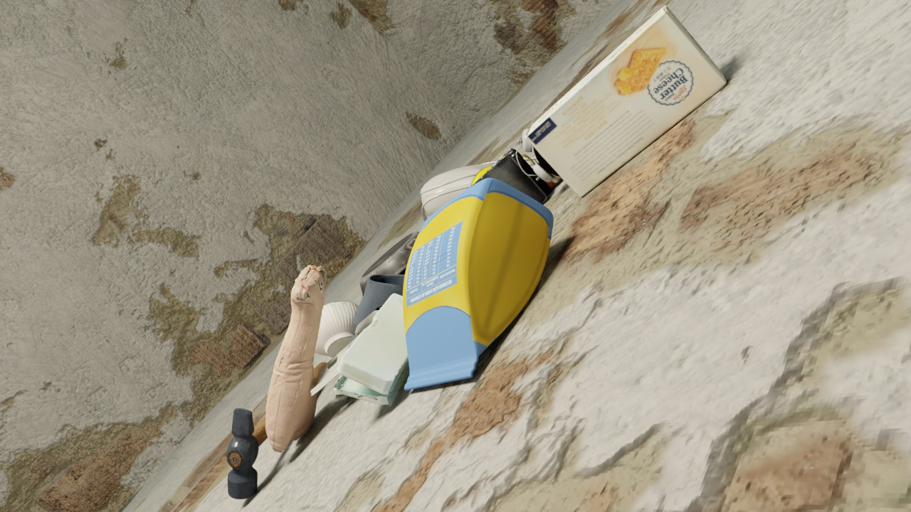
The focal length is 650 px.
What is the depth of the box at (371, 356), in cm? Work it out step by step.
Opposite edges: (392, 294), (367, 400)
Physical size ≈ 13.6 cm
Size in pixels = √((392 − 367)² + (400 − 294)²) = 109 px
Distance from the camera = focal length × physical size / size in pixels = 650 × 13.6 / 109 = 81.1 cm
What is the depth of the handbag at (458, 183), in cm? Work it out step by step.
Opposite edges: (423, 216), (496, 162)
Physical size ≈ 16.0 cm
Size in pixels = √((496 − 423)² + (216 − 162)²) = 91 px
Distance from the camera = focal length × physical size / size in pixels = 650 × 16.0 / 91 = 114.3 cm
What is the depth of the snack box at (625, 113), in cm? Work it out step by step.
Opposite edges: (554, 168), (696, 41)
Physical size ≈ 22.3 cm
Size in pixels = √((696 − 554)² + (168 − 41)²) = 191 px
Distance from the camera = focal length × physical size / size in pixels = 650 × 22.3 / 191 = 75.9 cm
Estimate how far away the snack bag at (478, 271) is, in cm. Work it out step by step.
Opposite edges: (507, 184), (404, 390)
Physical size ≈ 24.7 cm
Size in pixels = √((507 − 404)² + (390 − 184)²) = 230 px
Distance from the camera = focal length × physical size / size in pixels = 650 × 24.7 / 230 = 69.8 cm
